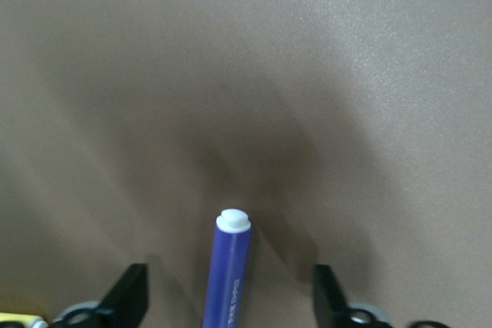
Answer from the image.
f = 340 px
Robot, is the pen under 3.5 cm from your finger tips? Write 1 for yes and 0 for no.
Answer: 1
